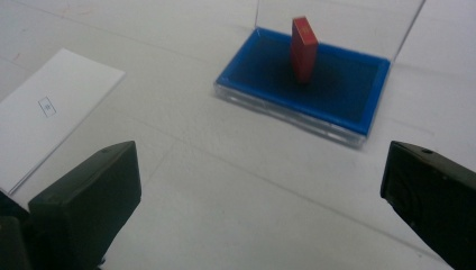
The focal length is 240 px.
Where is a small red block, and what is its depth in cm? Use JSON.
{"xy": [304, 43], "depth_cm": 17.9}
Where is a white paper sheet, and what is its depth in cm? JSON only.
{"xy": [49, 104], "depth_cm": 25.3}
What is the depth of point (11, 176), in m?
0.212
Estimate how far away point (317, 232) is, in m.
0.163
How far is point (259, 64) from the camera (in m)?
0.228
